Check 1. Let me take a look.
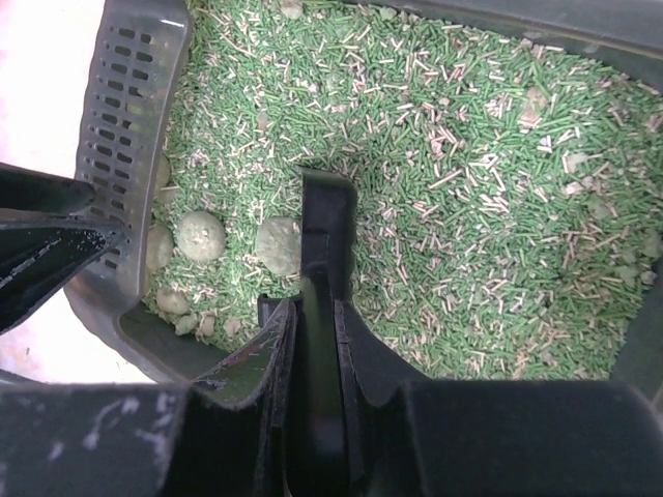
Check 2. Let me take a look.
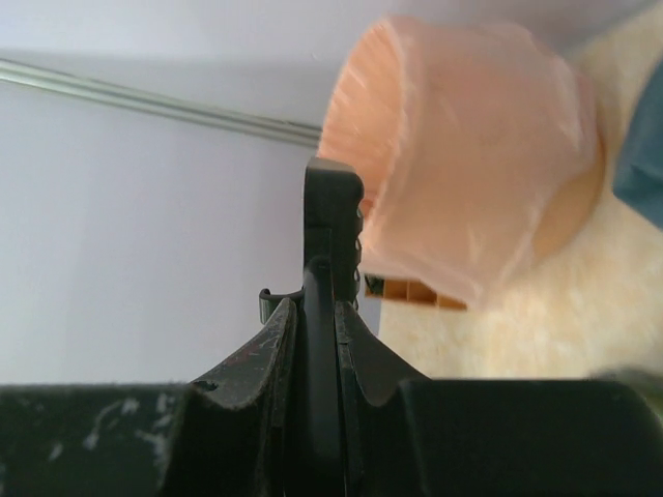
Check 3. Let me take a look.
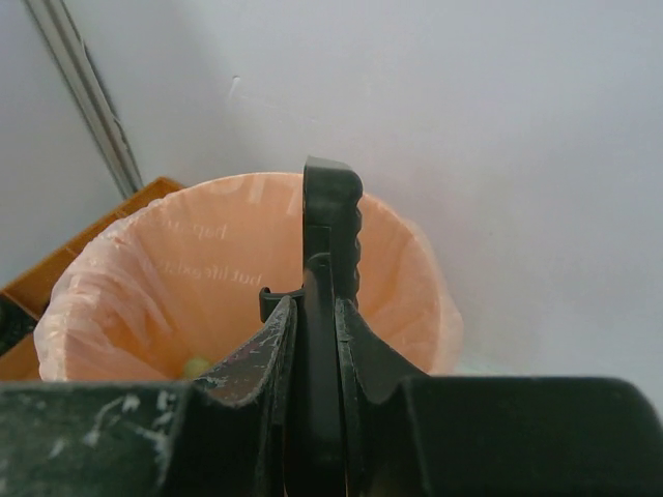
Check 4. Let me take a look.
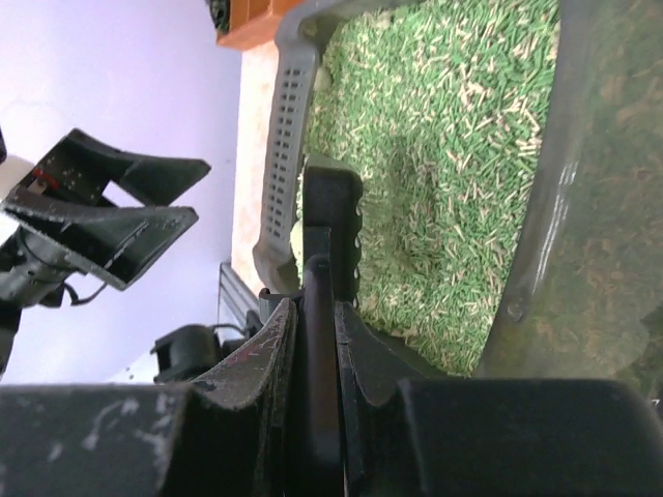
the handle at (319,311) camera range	12.5 centimeters
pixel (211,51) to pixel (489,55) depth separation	51.4 centimeters
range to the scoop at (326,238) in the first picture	17.6 centimeters
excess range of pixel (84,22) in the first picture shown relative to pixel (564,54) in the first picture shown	15.8 centimeters
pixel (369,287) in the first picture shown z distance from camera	24.3 centimeters
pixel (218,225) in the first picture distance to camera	27.5 centimeters
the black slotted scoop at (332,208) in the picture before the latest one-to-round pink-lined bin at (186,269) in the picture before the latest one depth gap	15.5 centimeters
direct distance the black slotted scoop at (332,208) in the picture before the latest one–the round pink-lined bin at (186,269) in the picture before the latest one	19.8 centimeters
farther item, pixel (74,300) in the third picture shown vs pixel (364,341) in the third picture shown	Pixel (74,300) in the third picture shown
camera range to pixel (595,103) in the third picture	25.2 centimeters
